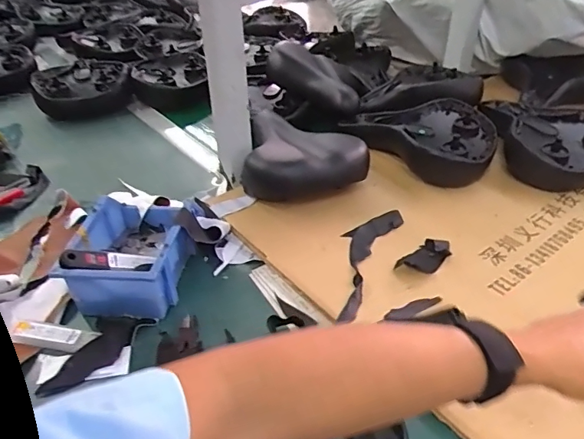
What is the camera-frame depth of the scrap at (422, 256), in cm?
61.0
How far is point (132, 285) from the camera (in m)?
0.555
